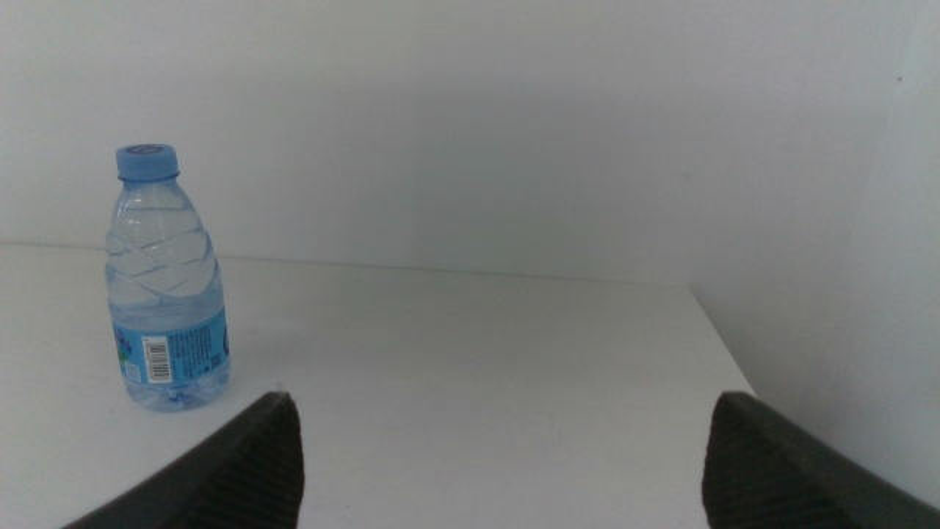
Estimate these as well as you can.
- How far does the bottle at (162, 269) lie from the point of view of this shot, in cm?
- Approximately 39.2 centimeters
